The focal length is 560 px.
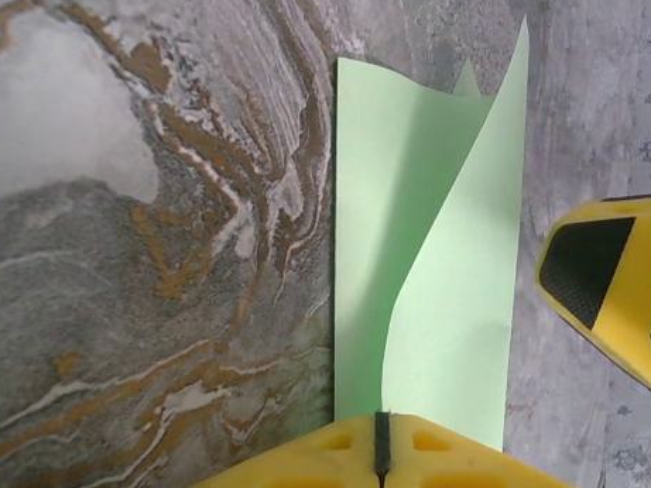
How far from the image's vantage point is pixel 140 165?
64 millimetres

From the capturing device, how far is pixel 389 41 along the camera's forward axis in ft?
0.352

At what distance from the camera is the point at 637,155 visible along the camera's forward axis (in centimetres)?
57.2

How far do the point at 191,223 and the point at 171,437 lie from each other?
27 millimetres

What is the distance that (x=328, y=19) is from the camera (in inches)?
3.56

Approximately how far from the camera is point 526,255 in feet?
0.697

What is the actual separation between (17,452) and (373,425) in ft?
0.155

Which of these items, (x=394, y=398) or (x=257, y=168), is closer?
(x=257, y=168)

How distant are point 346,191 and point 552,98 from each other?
169 mm

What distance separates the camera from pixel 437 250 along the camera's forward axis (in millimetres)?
128

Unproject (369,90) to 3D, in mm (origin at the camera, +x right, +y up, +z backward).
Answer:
(8, 28, -102)

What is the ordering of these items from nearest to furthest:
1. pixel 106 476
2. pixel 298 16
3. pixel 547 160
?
pixel 106 476 → pixel 298 16 → pixel 547 160

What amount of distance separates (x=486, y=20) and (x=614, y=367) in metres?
0.559

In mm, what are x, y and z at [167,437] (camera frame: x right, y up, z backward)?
(-19, -24, -71)

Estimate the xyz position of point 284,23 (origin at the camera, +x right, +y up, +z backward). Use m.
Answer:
(-0.006, 0.032, -0.081)

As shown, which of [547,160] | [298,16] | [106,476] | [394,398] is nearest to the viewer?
[106,476]

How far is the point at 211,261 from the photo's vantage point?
7.4cm

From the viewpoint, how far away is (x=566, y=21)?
240 mm

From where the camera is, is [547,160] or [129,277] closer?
[129,277]

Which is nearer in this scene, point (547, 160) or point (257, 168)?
point (257, 168)

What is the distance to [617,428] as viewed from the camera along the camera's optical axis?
0.594 metres
